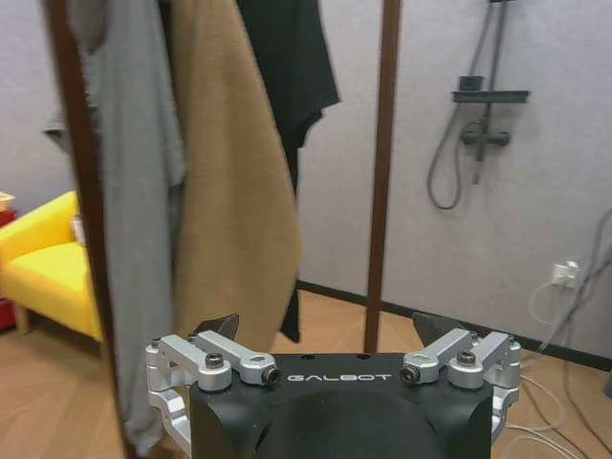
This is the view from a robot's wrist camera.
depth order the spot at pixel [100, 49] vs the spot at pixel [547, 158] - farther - The spot at pixel [547, 158]
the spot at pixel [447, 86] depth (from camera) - 1.63 m
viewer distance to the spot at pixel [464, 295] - 1.81 m
